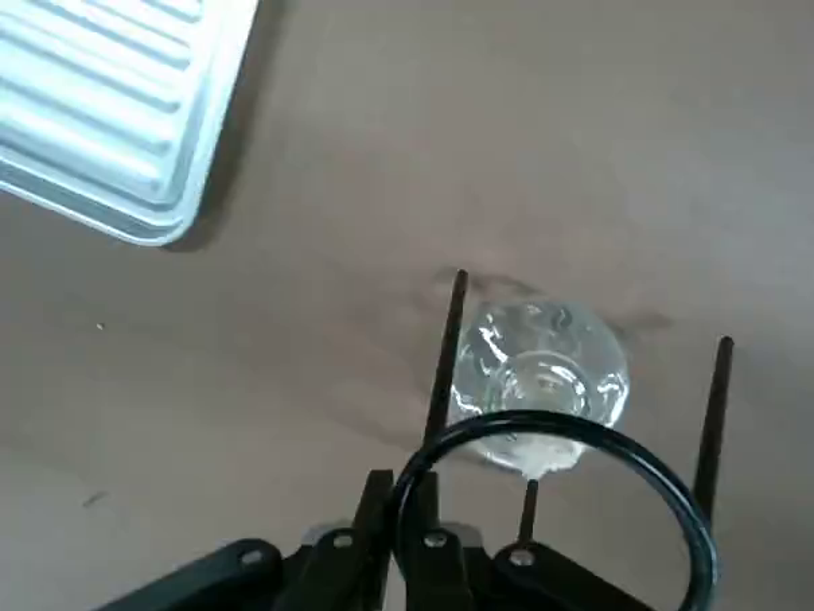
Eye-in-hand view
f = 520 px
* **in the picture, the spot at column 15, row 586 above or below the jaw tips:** below
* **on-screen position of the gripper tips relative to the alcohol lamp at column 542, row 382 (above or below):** below
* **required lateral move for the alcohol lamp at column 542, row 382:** right
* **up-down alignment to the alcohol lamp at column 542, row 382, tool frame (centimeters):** up: 2.4
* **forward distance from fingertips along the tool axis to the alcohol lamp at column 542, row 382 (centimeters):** 5.2
